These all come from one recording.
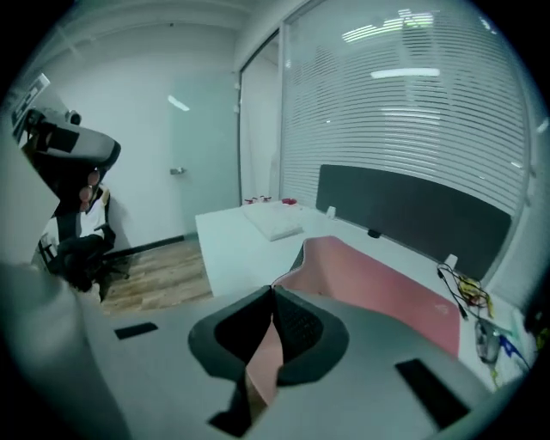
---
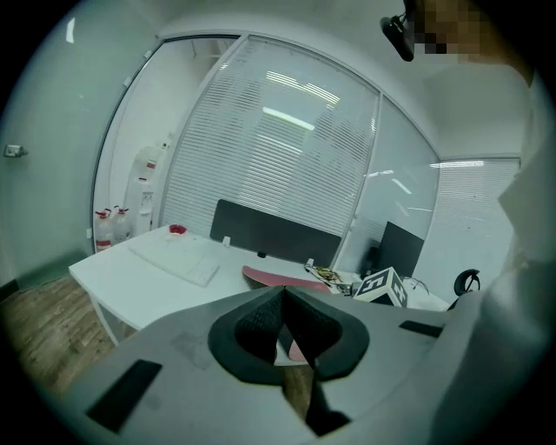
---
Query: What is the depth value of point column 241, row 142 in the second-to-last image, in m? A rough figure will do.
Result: 1.50 meters.
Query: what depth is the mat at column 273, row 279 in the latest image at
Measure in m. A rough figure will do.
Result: 0.55 meters.
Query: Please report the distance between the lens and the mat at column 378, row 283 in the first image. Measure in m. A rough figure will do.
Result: 0.24 meters.
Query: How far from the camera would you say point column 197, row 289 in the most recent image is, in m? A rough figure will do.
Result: 0.34 meters.
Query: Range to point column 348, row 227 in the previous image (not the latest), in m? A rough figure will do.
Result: 0.51 meters.
